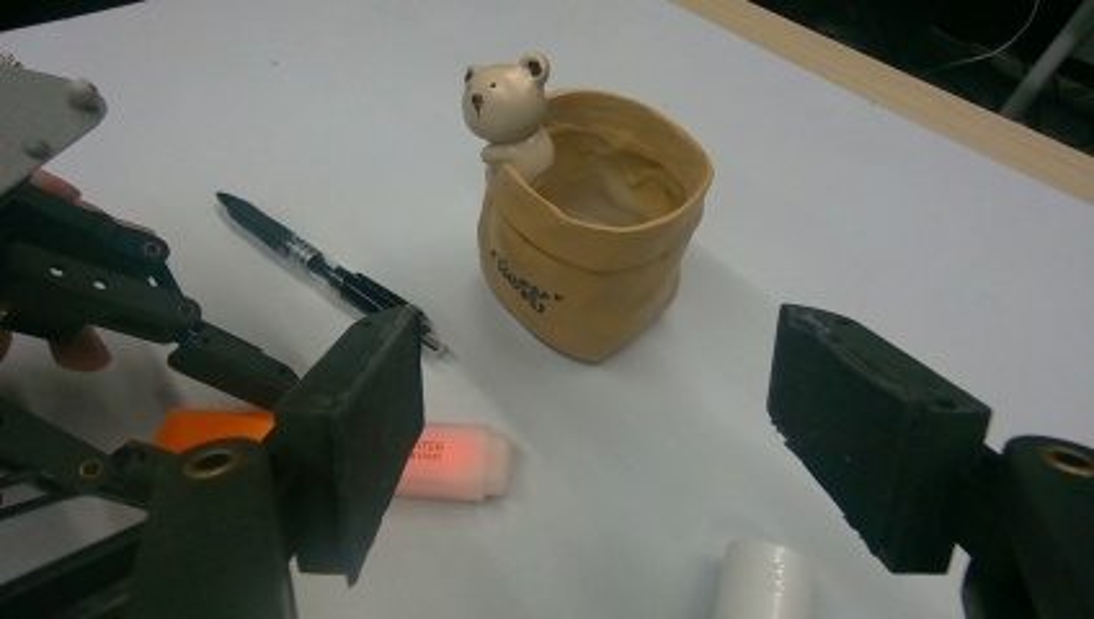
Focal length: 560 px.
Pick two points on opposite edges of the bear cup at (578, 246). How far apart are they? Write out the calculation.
Physical size ≈ 9.6 cm
Endpoints: (547, 340), (628, 98)
Apparent size = √((628 − 547)² + (340 − 98)²) = 255 px
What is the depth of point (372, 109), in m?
0.333
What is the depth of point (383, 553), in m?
0.181
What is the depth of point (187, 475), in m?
0.063
